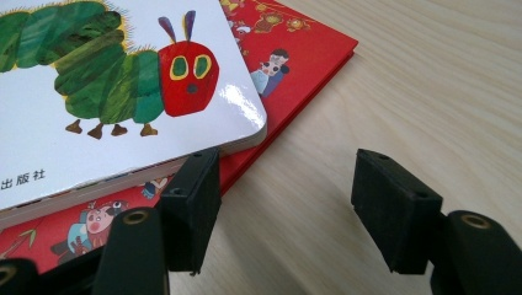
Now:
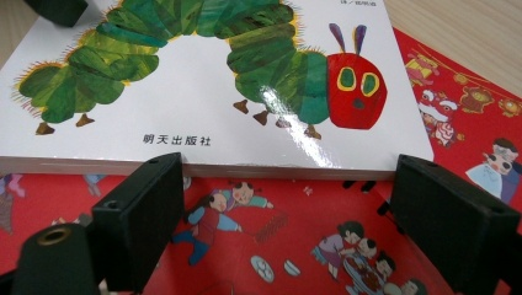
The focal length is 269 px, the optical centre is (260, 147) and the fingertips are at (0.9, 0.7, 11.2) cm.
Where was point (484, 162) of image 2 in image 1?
[258, 69]
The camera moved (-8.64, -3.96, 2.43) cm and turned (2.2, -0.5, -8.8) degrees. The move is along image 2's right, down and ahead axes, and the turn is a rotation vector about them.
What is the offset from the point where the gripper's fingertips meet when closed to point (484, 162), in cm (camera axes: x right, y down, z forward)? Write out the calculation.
Same point in image 1: (258, 69)
Lens distortion: small
Corrected for the turn = (258, 69) rotated by (-2.2, 0.5, 8.8) degrees = (271, 81)
Disparity in x = 271 - 484 = -213 px
Pixels from centre = 271 - 260 = 11 px
Depth = (focal length * move right - pixels from centre * move ahead) / disparity = (269 * (-8.64) - 11 * 2.43) / (-213) = (-2324.16 - 26.73) / (-213) = -2350.89 / (-213) = 11.0 cm
Right of the camera = (x - centre x) * depth / focal length = (484 - 260) * 11.0 / 269 = 9.2 cm
Down from the camera = (y - centre y) * depth / focal length = (162 - 147) * 11.0 / 269 = 0.6 cm
From the fingertips = (right, down, depth) - fingertips = (9.2, 0.6, 11.0) - (0.9, 0.7, 11.2) = (8.3, -0.1, -0.2) cm
Would the fingertips close on that exact spot? no
